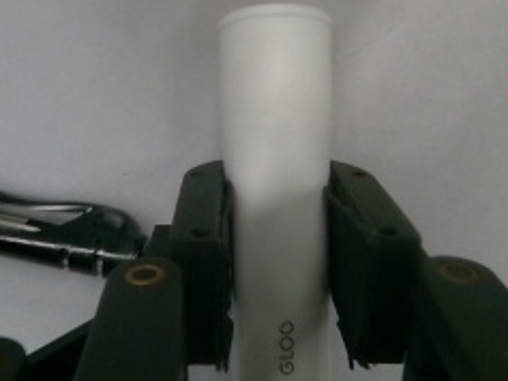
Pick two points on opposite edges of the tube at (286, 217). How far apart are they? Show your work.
Physical span: about 1.6 cm
Edges: (234, 217), (324, 217)
Span in pixels = 324 - 234 = 90 px
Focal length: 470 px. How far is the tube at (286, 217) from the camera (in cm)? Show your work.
Distance = focal length * physical span / span in pixels = 470 * 1.6 / 90 = 8.4 cm
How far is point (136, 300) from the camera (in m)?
0.062
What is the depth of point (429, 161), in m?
0.115
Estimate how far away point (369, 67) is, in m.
0.116
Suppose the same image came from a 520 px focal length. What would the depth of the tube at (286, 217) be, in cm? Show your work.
Distance = focal length * physical span / span in pixels = 520 * 1.6 / 90 = 9.2 cm
